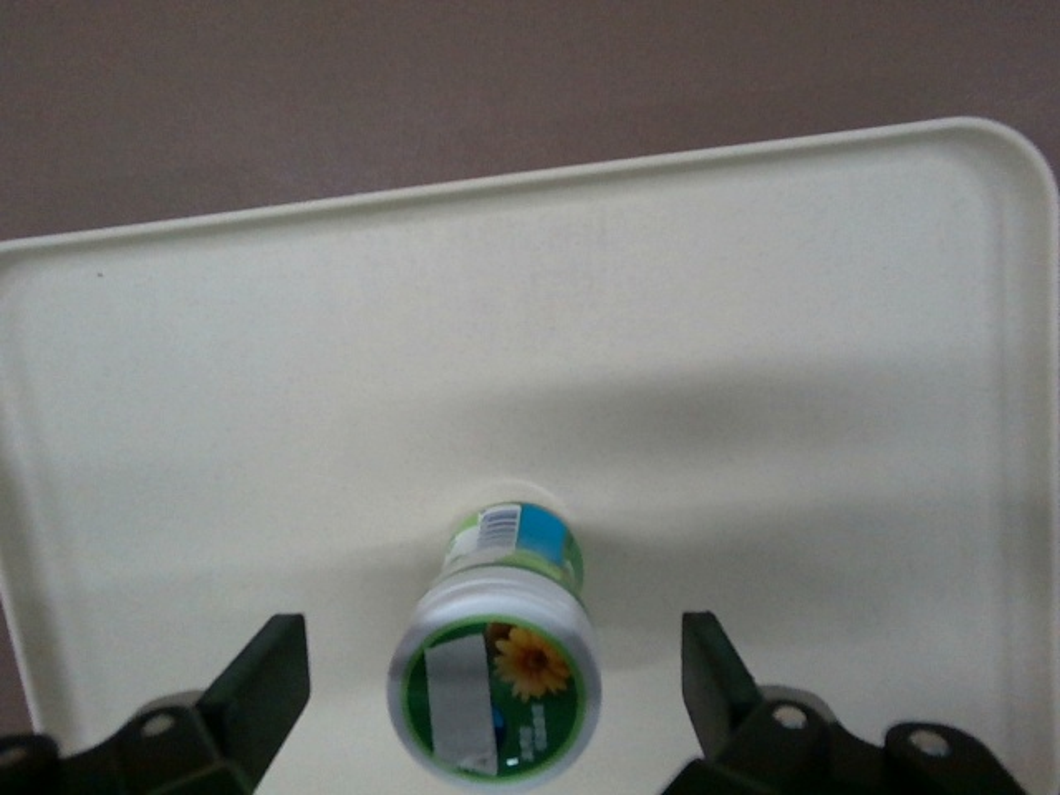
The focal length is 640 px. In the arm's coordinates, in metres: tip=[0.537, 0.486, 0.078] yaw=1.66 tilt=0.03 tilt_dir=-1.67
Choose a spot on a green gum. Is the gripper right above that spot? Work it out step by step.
Green gum: at (494, 681)
Where the gripper would land: (498, 615)
Offset right in the picture: about -0.002 m
Offset up in the picture: about -0.017 m
Picture right, in the arm's axes = (cos(yaw), sin(yaw)) = (cos(1.66), sin(1.66)) = (-0.089, 0.996)
Picture up, in the arm's axes = (-sin(yaw), cos(yaw)) = (-0.996, -0.089)
Move = offset right * picture right + offset up * picture up = -0.002 * (-0.089, 0.996) + (-0.017) * (-0.996, -0.089) = (0.017, 0.000) m
Target = tip + move = (0.537, 0.486) + (0.017, 0.000) = (0.554, 0.486) m
Distance to move = sqrt(0.017^2 + 0.000^2) = 0.017 m
Lined up (within 0.02 m)? 0.017 < 0.02, so yes
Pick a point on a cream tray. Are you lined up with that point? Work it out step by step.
Cream tray: at (698, 330)
Where the gripper would land: (498, 615)
Offset right in the picture: about 0.065 m
Offset up in the picture: about 0.067 m
Picture right, in the arm's axes = (cos(yaw), sin(yaw)) = (cos(1.66), sin(1.66)) = (-0.089, 0.996)
Picture up, in the arm's axes = (-sin(yaw), cos(yaw)) = (-0.996, -0.089)
Move = offset right * picture right + offset up * picture up = 0.065 * (-0.089, 0.996) + 0.067 * (-0.996, -0.089) = (-0.073, 0.059) m
Target = tip + move = (0.537, 0.486) + (-0.073, 0.059) = (0.464, 0.545) m
Distance to move = sqrt((-0.073)^2 + 0.059^2) = 0.094 m
Lined up (within 0.02 m)? 0.094 >= 0.02, so no
